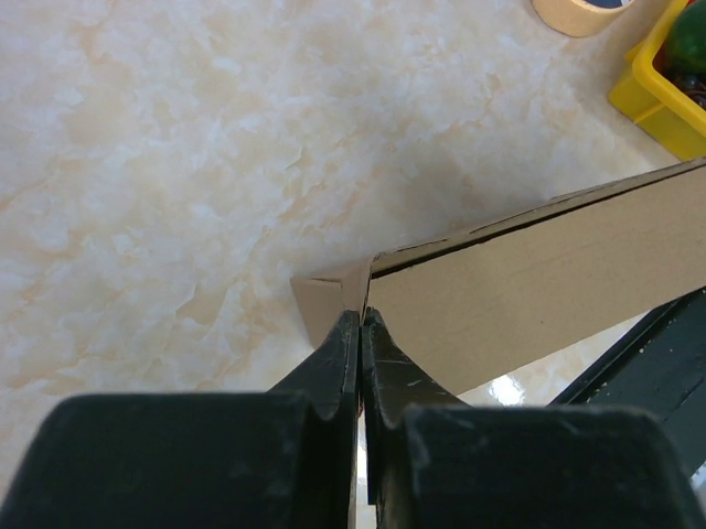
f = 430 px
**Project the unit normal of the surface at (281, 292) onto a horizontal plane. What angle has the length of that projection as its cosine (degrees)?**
90°

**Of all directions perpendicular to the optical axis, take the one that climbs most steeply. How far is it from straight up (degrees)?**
76°

